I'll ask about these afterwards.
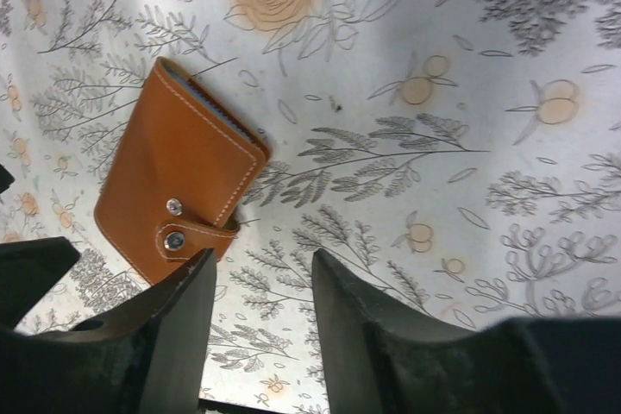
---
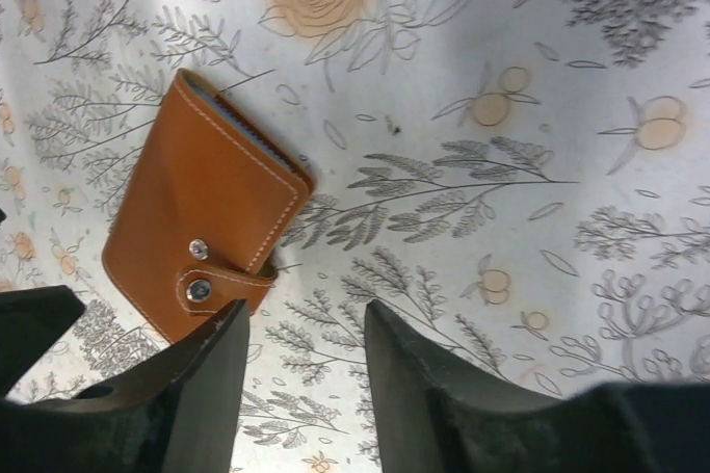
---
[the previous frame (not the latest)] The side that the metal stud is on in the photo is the left.
